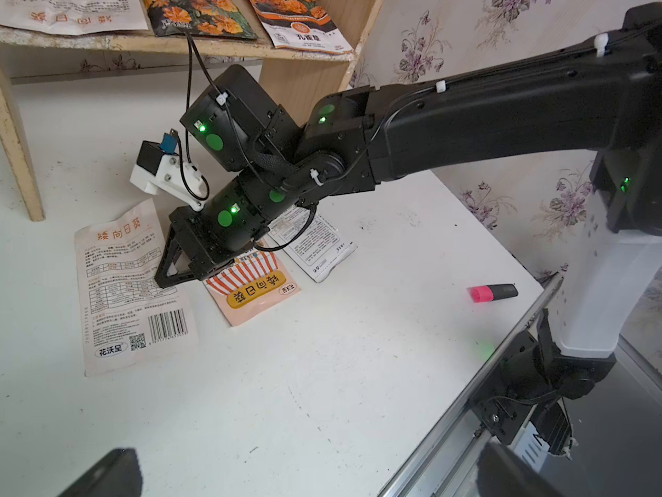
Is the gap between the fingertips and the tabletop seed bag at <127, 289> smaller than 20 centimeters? Nope.
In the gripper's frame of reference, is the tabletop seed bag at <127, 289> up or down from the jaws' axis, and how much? Down 12.6 centimeters.
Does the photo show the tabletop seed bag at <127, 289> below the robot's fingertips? Nope.
